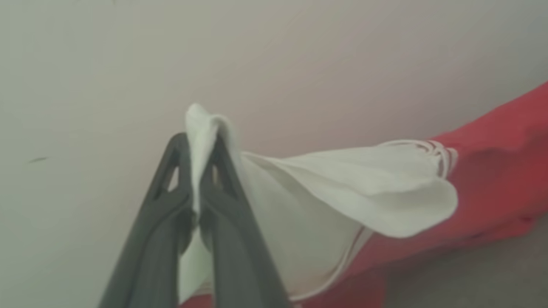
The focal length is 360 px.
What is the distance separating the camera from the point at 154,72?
0.867 ft

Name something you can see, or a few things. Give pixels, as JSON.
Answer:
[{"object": "red jersey T-shirt", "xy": [543, 144]}]

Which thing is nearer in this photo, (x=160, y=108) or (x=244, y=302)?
(x=244, y=302)

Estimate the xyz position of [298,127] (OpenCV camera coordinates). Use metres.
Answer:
(0.021, -0.024, 0.330)

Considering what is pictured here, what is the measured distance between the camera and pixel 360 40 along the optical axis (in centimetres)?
31.5

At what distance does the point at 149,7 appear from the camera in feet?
0.80

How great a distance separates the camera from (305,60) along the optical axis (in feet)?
1.00

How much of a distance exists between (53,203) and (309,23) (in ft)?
0.85

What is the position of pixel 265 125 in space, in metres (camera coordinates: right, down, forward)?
(-0.007, -0.025, 0.318)

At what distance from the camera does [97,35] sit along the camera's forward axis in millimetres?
238

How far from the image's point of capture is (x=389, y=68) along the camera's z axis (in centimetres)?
33.7

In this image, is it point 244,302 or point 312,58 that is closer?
point 244,302

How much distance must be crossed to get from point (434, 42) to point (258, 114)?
172 millimetres

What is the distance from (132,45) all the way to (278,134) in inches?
5.73

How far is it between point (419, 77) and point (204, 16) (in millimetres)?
208

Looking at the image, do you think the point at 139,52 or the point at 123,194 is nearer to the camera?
the point at 139,52

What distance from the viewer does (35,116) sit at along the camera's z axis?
246mm

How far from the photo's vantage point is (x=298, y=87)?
314 mm
